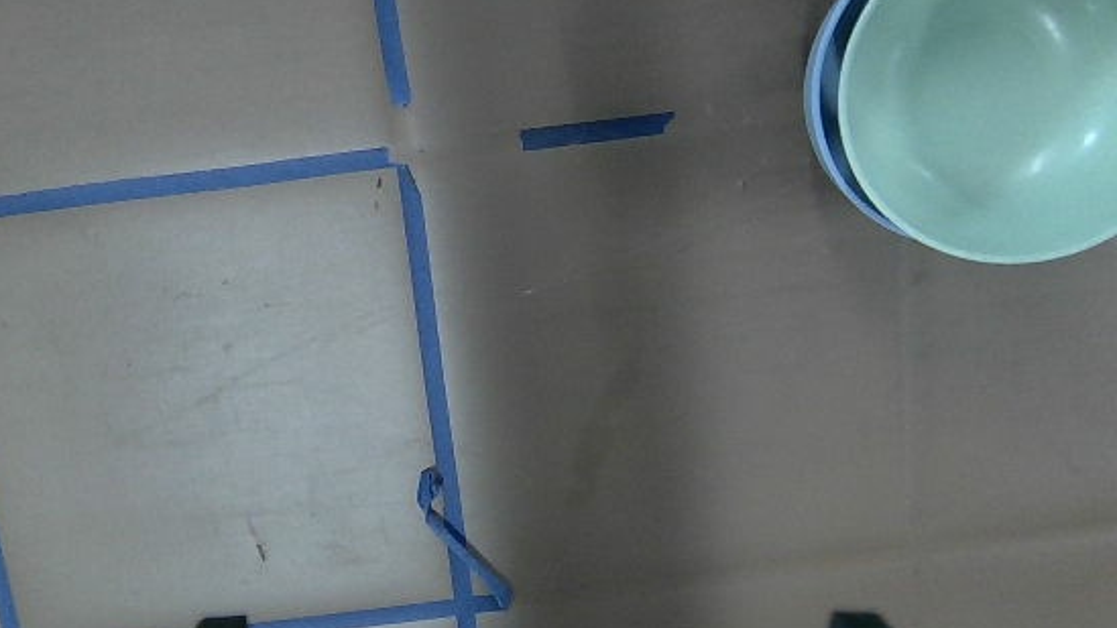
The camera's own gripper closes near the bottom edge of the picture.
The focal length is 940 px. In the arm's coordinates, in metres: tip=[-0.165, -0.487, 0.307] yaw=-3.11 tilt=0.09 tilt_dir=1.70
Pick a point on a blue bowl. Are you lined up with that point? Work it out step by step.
Blue bowl: pixel (835, 33)
Spot straight below the gripper: (491, 282)
Error right in the picture ≈ 0.145 m
Error up in the picture ≈ 0.114 m
Picture right, in the arm's axes = (cos(yaw), sin(yaw)) = (cos(-3.11), sin(-3.11)) = (-1.000, -0.032)
Picture up, in the arm's axes = (-sin(yaw), cos(yaw)) = (0.032, -1.000)
Move = error right × picture right + error up × picture up = 0.145 × (-1.000, -0.032) + 0.114 × (0.032, -1.000) = (-0.141, -0.119) m
Goal = tip + move = (-0.165, -0.487) + (-0.141, -0.119) = (-0.306, -0.606) m
Distance to move = √((-0.141)² + (-0.119)²) = 0.185 m
Lined up (within 0.02 m)? 0.185 ≥ 0.02, so no
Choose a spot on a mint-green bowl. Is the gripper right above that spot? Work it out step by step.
Mint-green bowl: pixel (979, 68)
Spot straight below the gripper: (491, 282)
Error right in the picture ≈ 0.226 m
Error up in the picture ≈ 0.101 m
Picture right, in the arm's axes = (cos(yaw), sin(yaw)) = (cos(-3.11), sin(-3.11)) = (-1.000, -0.032)
Picture up, in the arm's axes = (-sin(yaw), cos(yaw)) = (0.032, -1.000)
Move = error right × picture right + error up × picture up = 0.226 × (-1.000, -0.032) + 0.101 × (0.032, -1.000) = (-0.223, -0.108) m
Goal = tip + move = (-0.165, -0.487) + (-0.223, -0.108) = (-0.388, -0.595) m
Distance to move = √((-0.223)² + (-0.108)²) = 0.248 m
Lined up (within 0.02 m)? 0.248 ≥ 0.02, so no
